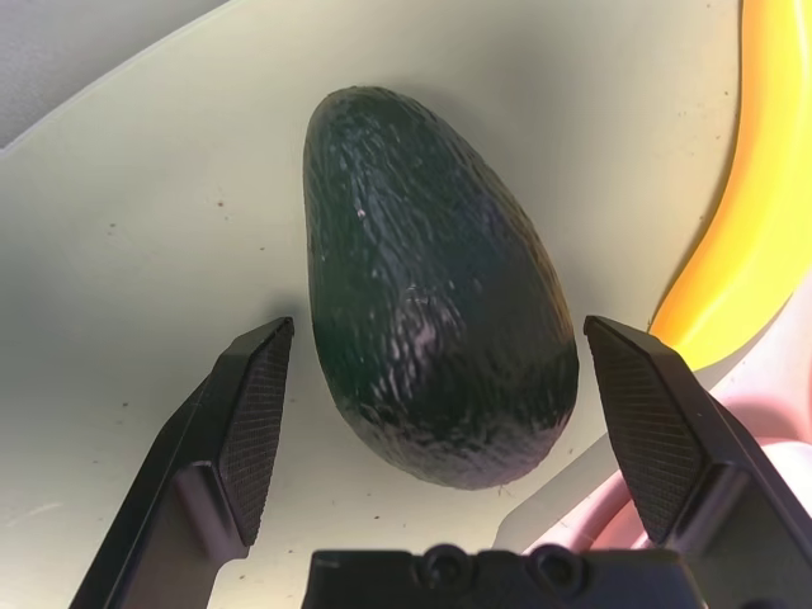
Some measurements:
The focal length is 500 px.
- grip width for the avocado located at (432, 286) (inches): 2.1
- est. length of the avocado located at (432, 286) (inches): 3.6
- 3D distance between the avocado located at (432, 286) and the banana located at (747, 190) (inches): 6.0
